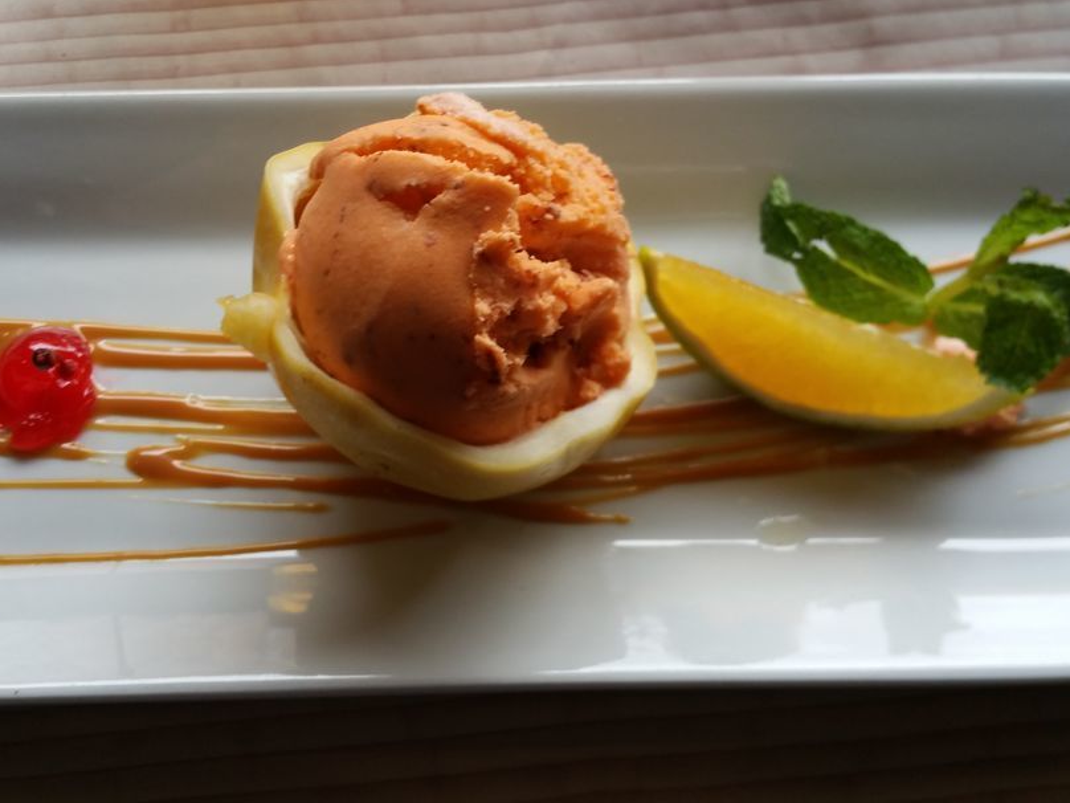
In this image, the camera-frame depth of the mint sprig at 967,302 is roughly 20.7cm.
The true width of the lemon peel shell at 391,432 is 5.6cm.
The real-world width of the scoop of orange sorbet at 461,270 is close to 5.3cm.
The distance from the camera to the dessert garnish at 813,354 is 20.6cm.
